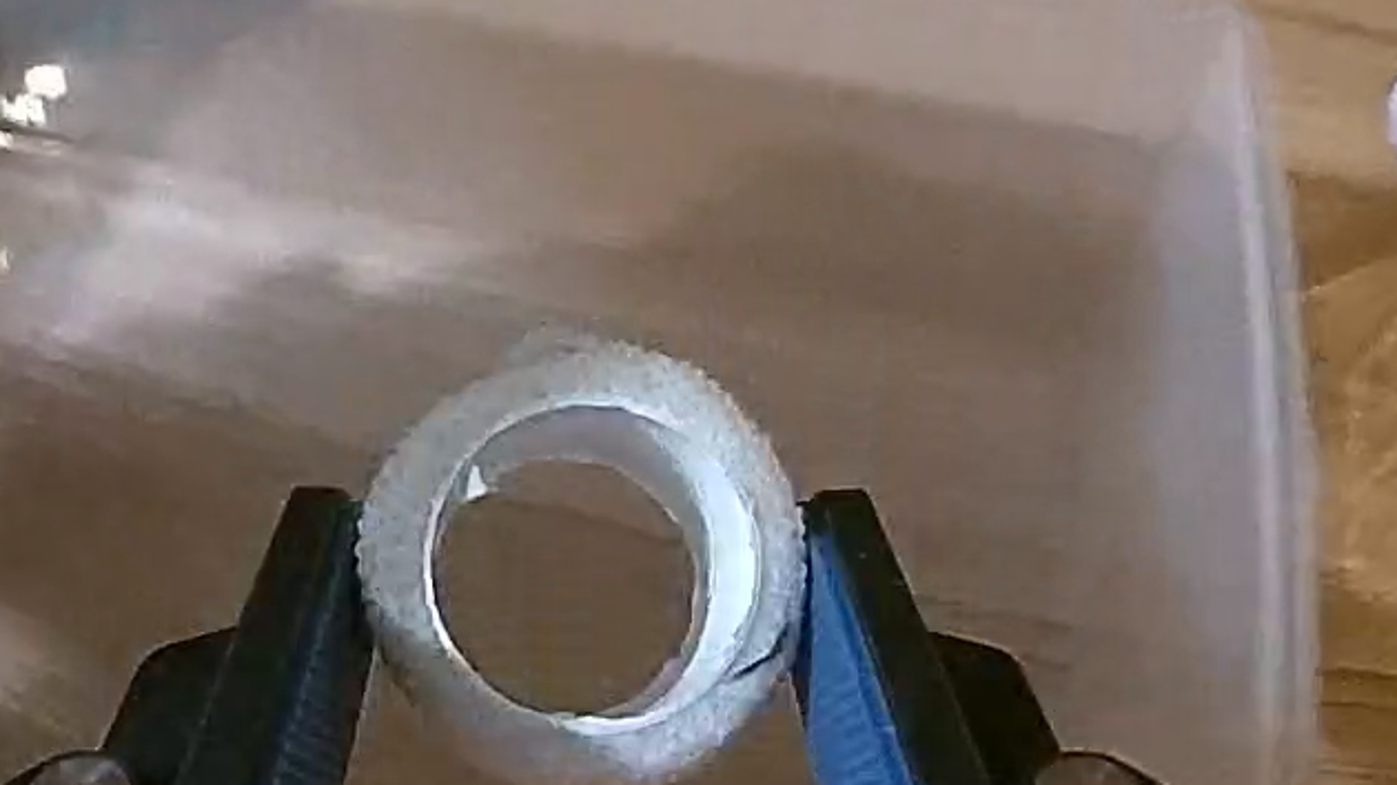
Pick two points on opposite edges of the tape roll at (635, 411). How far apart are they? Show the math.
Actual size ≈ 3.8 cm
Opposite edges: (436, 407), (740, 724)
Size in pixels = √((740 - 436)² + (724 - 407)²) = 439 px
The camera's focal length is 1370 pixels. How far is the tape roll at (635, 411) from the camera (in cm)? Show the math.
Depth = focal length · actual size / size in pixels = 1370 · 3.8 / 439 = 11.9 cm
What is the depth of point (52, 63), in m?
0.242
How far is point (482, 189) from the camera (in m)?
0.234
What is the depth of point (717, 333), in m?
0.224
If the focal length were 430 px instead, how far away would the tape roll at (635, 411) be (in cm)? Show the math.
Depth = focal length · actual size / size in pixels = 430 · 3.8 / 439 = 3.7 cm
